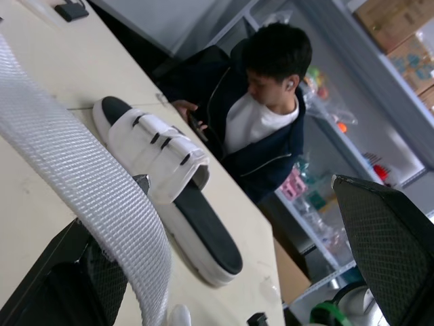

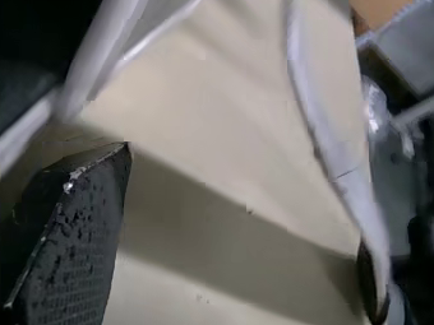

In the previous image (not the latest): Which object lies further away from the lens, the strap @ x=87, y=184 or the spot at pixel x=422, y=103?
the spot at pixel x=422, y=103
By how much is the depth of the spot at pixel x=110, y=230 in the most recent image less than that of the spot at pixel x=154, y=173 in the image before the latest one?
0.202 meters
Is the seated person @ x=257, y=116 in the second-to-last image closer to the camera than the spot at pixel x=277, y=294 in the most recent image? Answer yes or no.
no
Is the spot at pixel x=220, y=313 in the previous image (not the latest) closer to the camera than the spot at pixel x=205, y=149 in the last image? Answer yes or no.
no
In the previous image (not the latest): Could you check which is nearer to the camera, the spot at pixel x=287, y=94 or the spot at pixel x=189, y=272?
the spot at pixel x=189, y=272
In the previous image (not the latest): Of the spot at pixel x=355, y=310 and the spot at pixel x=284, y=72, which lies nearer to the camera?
the spot at pixel x=355, y=310
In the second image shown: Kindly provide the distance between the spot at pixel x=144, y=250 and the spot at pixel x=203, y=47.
about 0.079 meters
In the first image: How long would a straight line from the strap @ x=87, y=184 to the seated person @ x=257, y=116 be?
about 0.897 meters
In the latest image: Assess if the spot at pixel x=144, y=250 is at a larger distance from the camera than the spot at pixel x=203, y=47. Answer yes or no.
no
